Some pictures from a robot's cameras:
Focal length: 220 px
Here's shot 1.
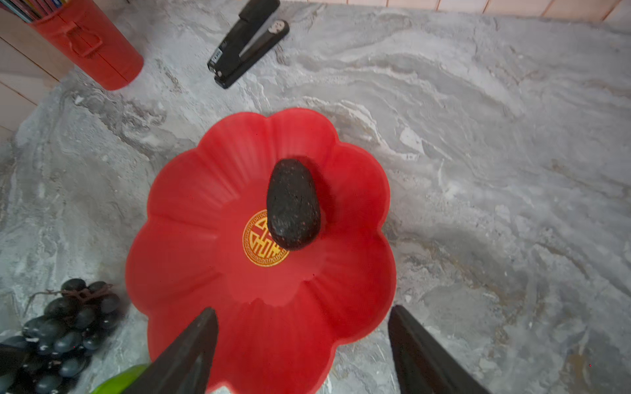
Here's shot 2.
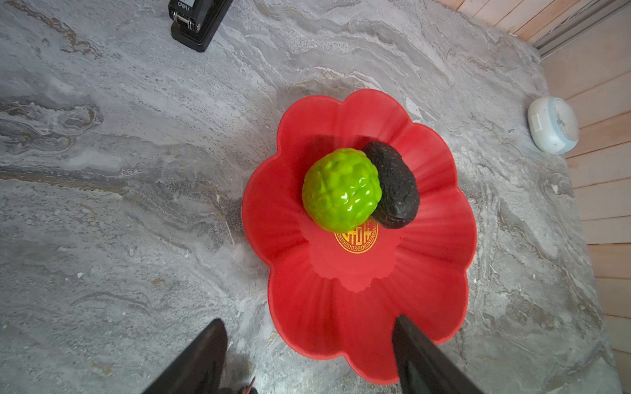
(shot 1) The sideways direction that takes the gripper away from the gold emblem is right.
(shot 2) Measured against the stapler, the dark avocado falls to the right in the image.
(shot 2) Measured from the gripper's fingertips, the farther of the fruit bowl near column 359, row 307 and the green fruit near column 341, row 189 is the fruit bowl.
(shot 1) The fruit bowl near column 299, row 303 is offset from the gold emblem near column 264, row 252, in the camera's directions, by 4 cm right, 4 cm down and 3 cm back.
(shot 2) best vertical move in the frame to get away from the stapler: down
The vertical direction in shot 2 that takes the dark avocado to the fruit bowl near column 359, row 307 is down.
